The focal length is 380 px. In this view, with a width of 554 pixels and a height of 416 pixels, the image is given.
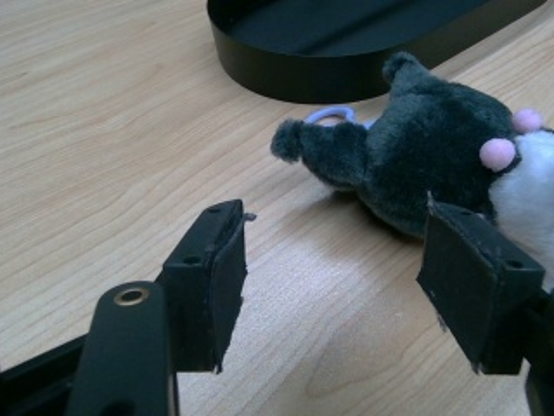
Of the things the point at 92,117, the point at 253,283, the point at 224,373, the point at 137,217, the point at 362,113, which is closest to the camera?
the point at 224,373

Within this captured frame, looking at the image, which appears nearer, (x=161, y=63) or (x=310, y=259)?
(x=310, y=259)

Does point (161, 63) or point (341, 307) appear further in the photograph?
point (161, 63)

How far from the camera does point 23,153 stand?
0.219 m

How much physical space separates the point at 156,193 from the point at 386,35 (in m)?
0.190

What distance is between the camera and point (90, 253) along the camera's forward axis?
0.566ft

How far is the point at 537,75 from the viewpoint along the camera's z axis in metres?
0.220

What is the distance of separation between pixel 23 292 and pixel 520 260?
0.182 metres

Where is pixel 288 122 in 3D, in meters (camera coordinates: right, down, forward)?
(0.005, -0.035, 0.154)

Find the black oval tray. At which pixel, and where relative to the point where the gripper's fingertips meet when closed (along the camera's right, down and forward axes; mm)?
(321, 59), offset (7, -87, 89)

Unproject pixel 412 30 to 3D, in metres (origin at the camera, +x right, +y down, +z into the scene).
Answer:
(0.097, -0.126, 0.260)

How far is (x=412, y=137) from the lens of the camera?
5.26 inches

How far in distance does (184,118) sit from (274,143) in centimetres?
9.4

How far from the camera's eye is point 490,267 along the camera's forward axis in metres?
0.069

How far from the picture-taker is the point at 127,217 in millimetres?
183

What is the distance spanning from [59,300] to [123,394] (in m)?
0.132

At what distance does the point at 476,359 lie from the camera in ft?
0.239

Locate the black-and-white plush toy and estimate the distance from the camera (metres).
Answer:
(487, 174), 0.124 metres

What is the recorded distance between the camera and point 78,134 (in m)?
0.225
